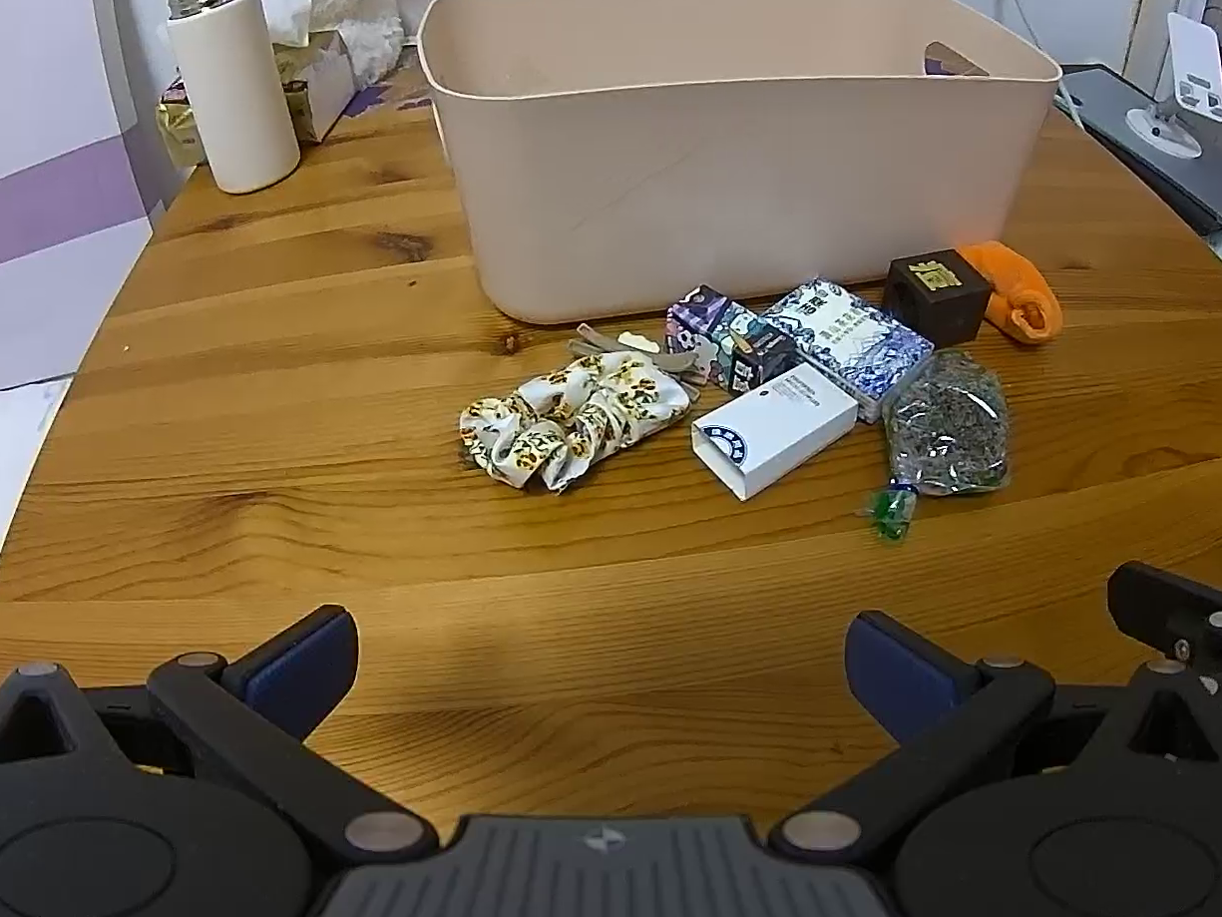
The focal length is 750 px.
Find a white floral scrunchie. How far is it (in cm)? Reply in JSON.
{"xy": [584, 412], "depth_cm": 26.4}
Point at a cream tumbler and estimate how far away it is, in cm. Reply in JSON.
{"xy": [217, 20], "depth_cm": 35.1}
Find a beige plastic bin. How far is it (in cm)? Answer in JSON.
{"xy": [650, 133], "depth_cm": 25.1}
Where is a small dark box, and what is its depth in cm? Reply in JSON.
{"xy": [939, 295], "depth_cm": 29.1}
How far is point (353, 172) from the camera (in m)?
0.449
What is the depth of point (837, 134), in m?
0.264
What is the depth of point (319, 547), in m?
0.257
